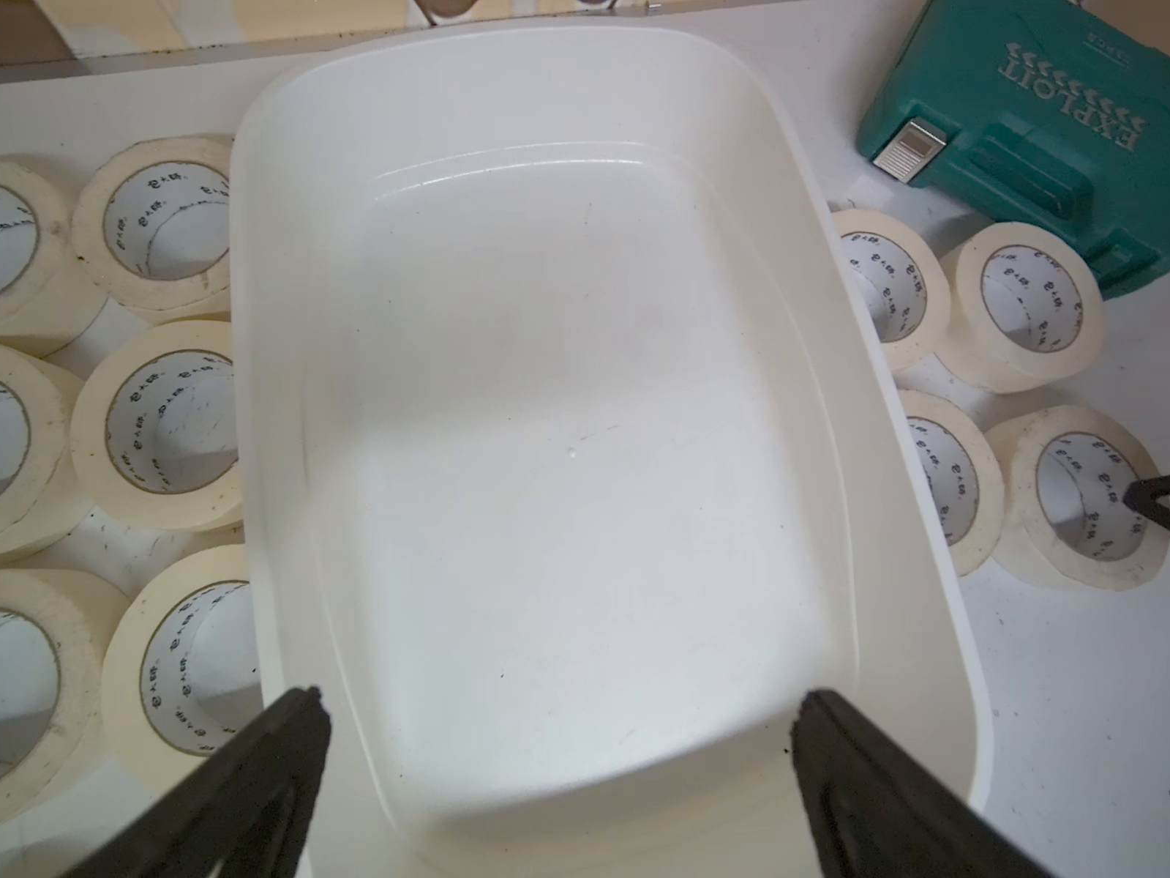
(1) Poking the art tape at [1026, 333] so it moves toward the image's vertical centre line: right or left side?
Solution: right
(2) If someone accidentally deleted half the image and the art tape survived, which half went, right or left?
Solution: left
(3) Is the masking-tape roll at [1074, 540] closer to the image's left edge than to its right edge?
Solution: no
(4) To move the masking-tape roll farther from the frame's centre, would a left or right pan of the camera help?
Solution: left
